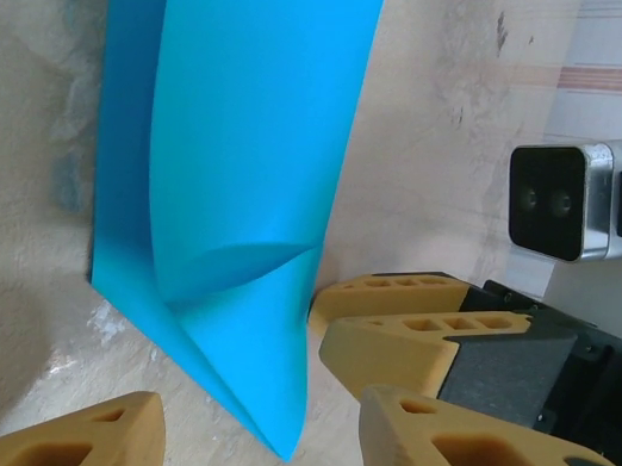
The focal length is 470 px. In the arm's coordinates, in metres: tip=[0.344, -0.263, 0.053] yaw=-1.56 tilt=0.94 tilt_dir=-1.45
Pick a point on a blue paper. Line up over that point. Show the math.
Blue paper: pixel (206, 271)
Going straight down, the gripper lands at: (139, 345)
Error right in the picture ~ 0.018 m
Error up in the picture ~ 0.016 m
Picture right, in the arm's axes = (cos(yaw), sin(yaw)) = (cos(-1.56), sin(-1.56)) = (0.011, -1.000)
Picture up, in the arm's axes = (-sin(yaw), cos(yaw)) = (1.000, 0.011)
Move = error right * picture right + error up * picture up = 0.018 * (0.011, -1.000) + 0.016 * (1.000, 0.011) = (0.016, -0.018) m
Goal = tip + move = (0.344, -0.263) + (0.016, -0.018) = (0.360, -0.281) m
Length of the move = sqrt(0.016**2 + (-0.018)**2) = 0.024 m
Lined up before the move (within 0.02 m)? 0.024 >= 0.02, so no
